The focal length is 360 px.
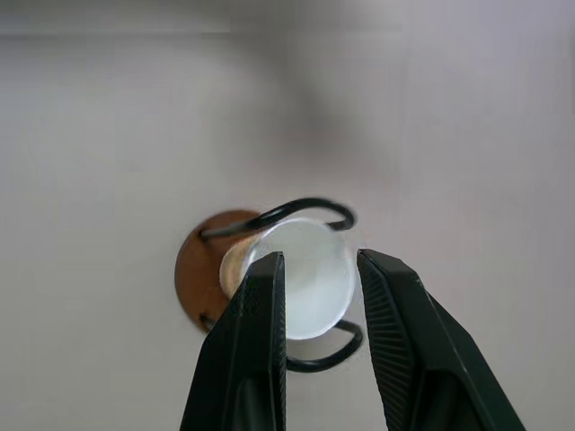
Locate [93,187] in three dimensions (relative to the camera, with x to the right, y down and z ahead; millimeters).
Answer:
(-130, -20, 243)

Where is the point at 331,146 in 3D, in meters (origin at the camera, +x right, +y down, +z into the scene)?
(0.047, -0.067, 0.343)

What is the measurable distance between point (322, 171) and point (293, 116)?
0.058 metres

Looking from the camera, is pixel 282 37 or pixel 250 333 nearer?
pixel 250 333

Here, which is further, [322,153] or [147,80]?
[322,153]

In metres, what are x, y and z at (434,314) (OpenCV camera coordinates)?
(0.029, 0.019, 0.069)

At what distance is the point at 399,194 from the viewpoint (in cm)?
38.4

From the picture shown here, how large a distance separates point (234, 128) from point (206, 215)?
76 millimetres

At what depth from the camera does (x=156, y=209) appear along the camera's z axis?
0.261m

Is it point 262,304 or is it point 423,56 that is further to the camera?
point 423,56

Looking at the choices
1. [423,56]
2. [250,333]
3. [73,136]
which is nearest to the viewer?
[250,333]

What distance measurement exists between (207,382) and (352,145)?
1.060ft

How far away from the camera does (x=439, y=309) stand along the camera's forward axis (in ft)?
0.232

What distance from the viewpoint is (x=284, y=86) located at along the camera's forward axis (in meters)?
0.321

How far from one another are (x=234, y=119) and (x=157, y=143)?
0.066m

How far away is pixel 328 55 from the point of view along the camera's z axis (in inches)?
13.84

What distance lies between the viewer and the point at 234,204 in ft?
0.955

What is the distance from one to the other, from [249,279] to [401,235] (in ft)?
1.083

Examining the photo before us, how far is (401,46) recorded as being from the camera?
0.405 m

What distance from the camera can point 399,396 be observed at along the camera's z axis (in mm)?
68

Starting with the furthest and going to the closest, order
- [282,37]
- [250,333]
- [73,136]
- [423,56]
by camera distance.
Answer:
[423,56] > [282,37] > [73,136] > [250,333]

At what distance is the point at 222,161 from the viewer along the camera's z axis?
28.6cm

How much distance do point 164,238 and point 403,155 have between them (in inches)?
10.61
